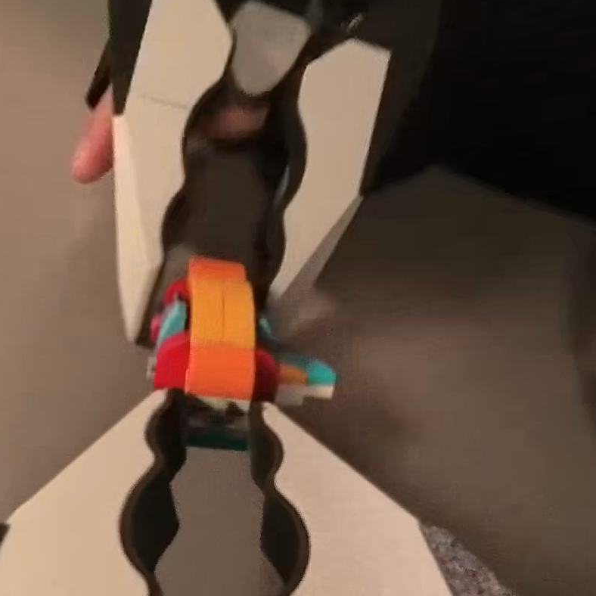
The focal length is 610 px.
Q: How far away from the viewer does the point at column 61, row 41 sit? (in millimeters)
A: 302 millimeters
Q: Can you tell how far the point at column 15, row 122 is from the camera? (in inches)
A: 9.9 inches
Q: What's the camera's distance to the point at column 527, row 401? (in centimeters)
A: 26.4 centimeters
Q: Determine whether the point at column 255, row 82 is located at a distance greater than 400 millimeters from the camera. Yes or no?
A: No
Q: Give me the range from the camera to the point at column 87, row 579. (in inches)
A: 2.9 inches
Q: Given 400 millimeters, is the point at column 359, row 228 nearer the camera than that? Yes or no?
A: Yes
